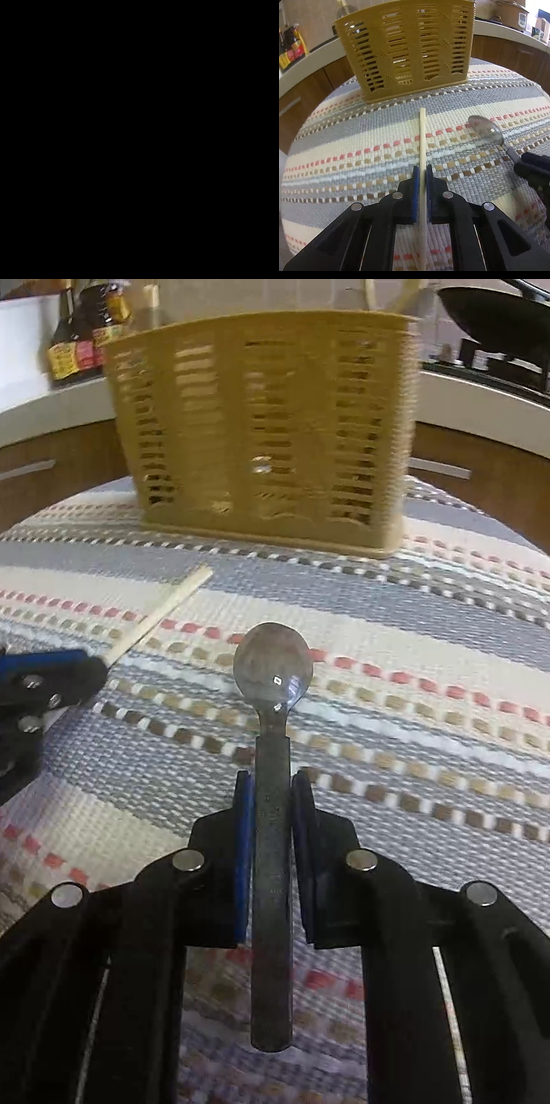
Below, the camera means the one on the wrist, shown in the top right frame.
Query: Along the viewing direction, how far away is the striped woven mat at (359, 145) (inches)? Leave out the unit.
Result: 6
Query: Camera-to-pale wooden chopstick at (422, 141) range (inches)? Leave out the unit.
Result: 6
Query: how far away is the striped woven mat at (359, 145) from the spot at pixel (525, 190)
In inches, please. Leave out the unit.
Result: 8
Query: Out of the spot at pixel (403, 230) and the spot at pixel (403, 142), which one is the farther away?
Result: spot at pixel (403, 142)
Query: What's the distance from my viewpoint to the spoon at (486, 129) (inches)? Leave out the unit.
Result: 5
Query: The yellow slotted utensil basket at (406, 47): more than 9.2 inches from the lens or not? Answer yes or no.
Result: no
